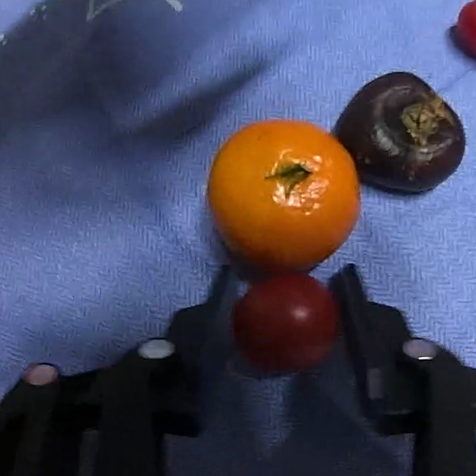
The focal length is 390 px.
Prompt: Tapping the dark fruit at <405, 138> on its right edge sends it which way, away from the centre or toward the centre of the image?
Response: toward the centre

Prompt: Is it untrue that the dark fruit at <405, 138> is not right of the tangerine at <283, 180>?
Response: yes

